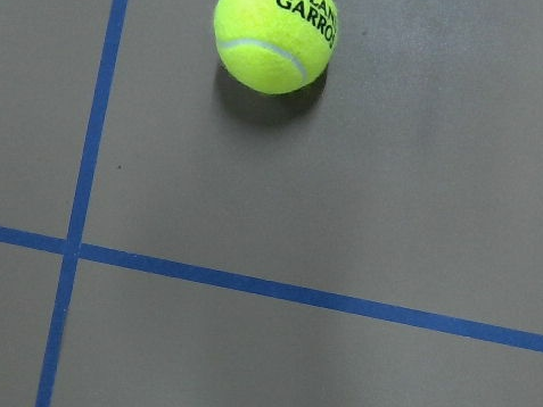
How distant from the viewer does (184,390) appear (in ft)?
1.097

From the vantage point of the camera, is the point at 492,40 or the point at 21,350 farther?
the point at 21,350

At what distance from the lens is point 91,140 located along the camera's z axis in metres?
0.346

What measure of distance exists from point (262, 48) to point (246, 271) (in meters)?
0.136

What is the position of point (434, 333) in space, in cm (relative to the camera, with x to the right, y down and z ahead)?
(10.0, 8.0, 31.6)

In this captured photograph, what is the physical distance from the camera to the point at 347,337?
0.323 metres

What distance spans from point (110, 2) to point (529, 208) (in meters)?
0.293

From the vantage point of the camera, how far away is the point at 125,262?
0.341m

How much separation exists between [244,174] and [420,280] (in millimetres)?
128

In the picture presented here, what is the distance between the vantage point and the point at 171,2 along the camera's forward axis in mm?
342

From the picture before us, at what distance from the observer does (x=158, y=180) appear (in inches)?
13.37

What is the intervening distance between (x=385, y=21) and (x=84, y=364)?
290 mm

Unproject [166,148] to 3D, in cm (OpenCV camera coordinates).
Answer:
(-6.7, -3.5, 33.9)

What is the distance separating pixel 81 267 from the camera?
1.131 feet

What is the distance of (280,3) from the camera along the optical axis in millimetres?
267

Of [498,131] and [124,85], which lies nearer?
[498,131]

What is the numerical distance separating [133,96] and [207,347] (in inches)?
6.60

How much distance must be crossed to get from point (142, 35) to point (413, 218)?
0.679ft

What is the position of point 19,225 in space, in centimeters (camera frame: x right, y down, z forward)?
(-16.5, 1.5, 35.0)

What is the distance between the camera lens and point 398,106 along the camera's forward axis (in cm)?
32.2
